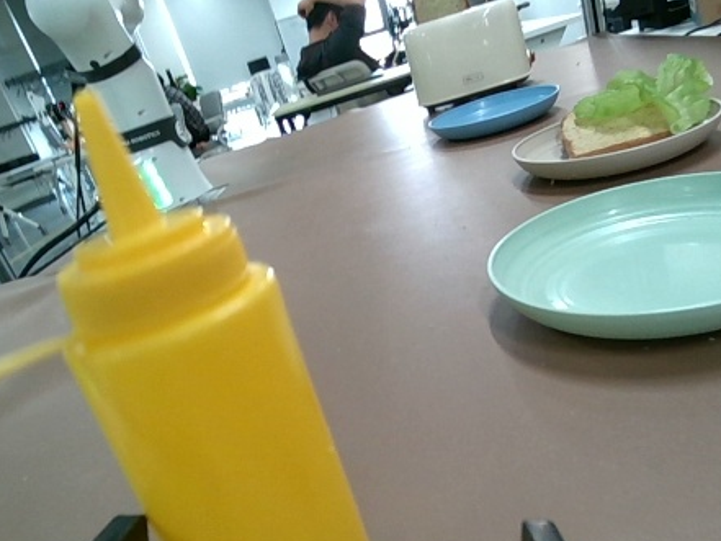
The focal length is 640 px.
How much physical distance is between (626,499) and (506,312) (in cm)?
17.5

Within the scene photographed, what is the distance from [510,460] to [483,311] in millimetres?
147

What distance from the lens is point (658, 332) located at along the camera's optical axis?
0.939ft

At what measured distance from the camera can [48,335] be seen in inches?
25.39

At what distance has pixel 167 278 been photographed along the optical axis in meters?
0.117

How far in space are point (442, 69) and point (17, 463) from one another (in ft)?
3.392

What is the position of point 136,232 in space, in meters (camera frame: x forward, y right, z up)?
(0.122, -0.043, 0.007)

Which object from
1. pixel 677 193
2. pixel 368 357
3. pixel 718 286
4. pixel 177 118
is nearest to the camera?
pixel 718 286

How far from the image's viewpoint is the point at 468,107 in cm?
103.4

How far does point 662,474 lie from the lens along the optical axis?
0.228 metres

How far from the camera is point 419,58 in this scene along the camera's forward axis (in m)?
1.241

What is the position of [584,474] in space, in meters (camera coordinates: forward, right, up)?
(0.241, 0.088, -0.080)

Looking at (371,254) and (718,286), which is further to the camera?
(371,254)

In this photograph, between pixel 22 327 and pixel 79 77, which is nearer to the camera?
pixel 22 327

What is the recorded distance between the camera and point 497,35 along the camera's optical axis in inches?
47.17

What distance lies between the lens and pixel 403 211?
671mm

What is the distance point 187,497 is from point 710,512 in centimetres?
17.8

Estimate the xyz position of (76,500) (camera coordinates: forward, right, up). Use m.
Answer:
(0.341, -0.155, -0.126)

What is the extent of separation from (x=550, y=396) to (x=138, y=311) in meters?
0.228

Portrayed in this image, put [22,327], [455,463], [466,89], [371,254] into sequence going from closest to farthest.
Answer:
1. [455,463]
2. [371,254]
3. [22,327]
4. [466,89]

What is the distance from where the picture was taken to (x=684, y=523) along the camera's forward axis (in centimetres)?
20.5

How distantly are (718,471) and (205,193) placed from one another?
3.427 ft

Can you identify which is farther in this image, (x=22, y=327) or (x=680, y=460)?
(x=22, y=327)
